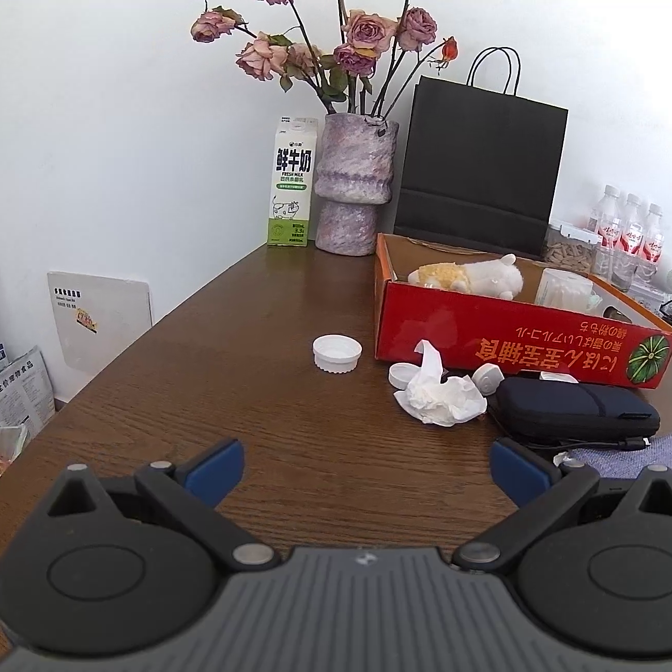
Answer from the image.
To reach the red cardboard box located at (x=516, y=336), which way would the big white ribbed lid located at (x=337, y=353) need to slide across the image, right or left?

Right.

Which way, left or right, should the milk carton located at (x=292, y=186) be dragged across the image to reach the black paper bag located at (x=479, y=166)?

Right.

Compared to the red cardboard box located at (x=516, y=336), which way vertically is the milk carton located at (x=292, y=186) in the image, down or up?

Up.

